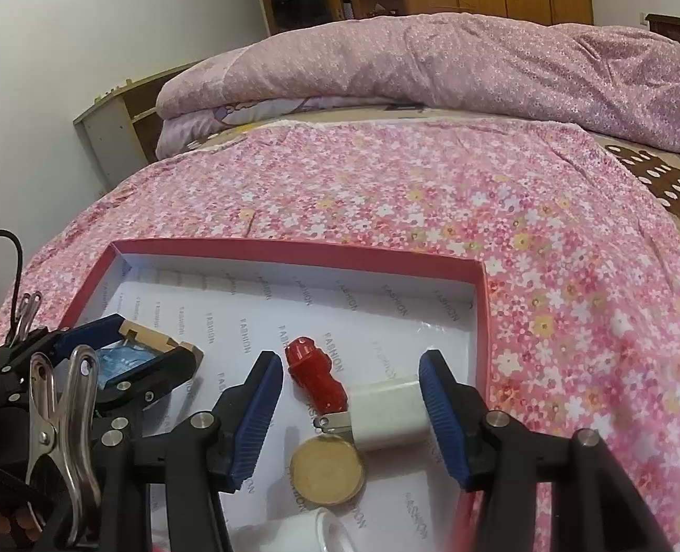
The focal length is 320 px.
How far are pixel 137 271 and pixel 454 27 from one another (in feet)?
2.397

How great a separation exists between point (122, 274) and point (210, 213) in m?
0.099

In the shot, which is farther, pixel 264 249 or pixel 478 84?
pixel 478 84

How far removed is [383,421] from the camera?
0.358 feet

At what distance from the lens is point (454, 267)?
0.143 m

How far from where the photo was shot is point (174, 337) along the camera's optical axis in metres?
0.185

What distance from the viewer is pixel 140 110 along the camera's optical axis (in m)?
1.122

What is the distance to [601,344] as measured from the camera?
0.115m

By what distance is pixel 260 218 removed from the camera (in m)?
0.246

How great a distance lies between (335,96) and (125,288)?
556 mm

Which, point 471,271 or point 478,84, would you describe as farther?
point 478,84

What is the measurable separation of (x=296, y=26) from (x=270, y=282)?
3318mm

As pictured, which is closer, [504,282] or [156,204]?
[504,282]

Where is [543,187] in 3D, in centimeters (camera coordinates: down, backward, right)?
(-7.9, -23.6, 18.0)

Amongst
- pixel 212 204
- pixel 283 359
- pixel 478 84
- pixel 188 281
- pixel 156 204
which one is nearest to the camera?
pixel 283 359

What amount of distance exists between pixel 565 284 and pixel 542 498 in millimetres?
111

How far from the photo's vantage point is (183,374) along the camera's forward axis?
0.146 metres

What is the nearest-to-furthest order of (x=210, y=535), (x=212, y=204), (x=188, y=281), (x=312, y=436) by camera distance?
(x=210, y=535)
(x=312, y=436)
(x=188, y=281)
(x=212, y=204)

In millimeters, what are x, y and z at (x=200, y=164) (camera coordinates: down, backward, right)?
(-173, -448, -219)

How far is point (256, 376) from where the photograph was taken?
102 mm

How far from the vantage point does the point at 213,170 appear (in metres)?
0.390

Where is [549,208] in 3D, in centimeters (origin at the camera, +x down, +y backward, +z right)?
(-4.4, -17.4, 13.5)

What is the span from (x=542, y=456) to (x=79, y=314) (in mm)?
296
